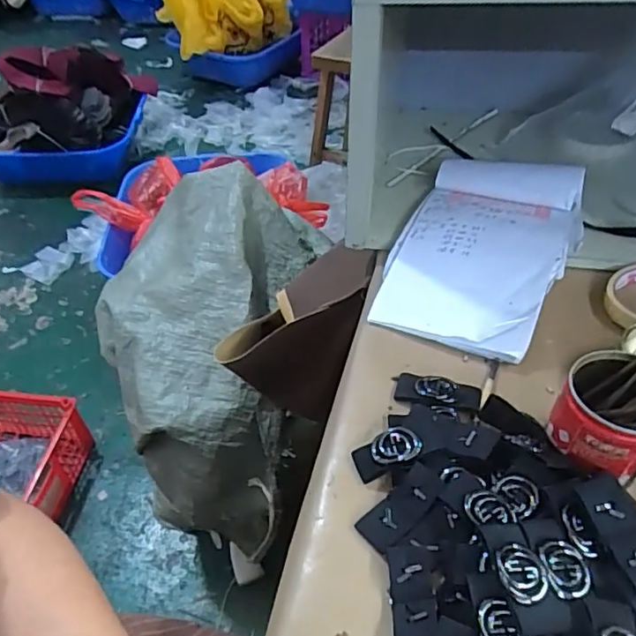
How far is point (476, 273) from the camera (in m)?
0.496
